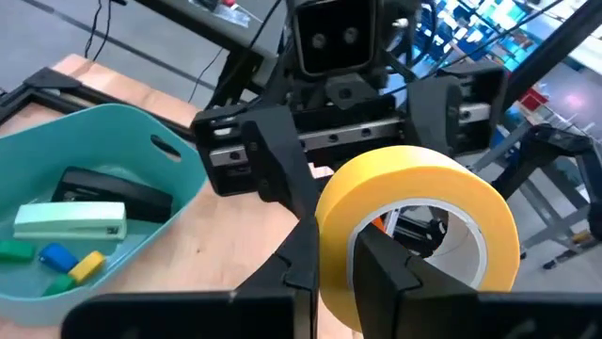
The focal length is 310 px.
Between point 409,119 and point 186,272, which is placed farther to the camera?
point 186,272

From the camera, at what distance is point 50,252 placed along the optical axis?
36.4cm

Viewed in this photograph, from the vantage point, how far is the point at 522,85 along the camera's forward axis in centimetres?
52.8

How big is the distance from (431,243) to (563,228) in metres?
2.889

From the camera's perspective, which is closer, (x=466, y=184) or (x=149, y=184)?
(x=466, y=184)

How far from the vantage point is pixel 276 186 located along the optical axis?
0.172 meters

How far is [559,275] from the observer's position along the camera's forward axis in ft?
9.869

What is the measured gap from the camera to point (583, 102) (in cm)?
289.3

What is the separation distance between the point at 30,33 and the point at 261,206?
2113 millimetres

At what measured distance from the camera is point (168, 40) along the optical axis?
237.6 cm

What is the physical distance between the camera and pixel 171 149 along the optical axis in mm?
498

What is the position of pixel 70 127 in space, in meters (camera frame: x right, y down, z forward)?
(-0.324, -0.063, 0.418)

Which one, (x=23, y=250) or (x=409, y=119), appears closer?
(x=409, y=119)

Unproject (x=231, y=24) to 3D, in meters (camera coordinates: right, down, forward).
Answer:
(-0.191, -0.394, 0.809)

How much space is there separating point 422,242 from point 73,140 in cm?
80.5

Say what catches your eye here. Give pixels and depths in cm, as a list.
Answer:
- black stapler (112, 191): 42.7 cm

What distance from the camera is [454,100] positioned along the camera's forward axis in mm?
161

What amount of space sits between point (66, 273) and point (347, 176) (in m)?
0.433
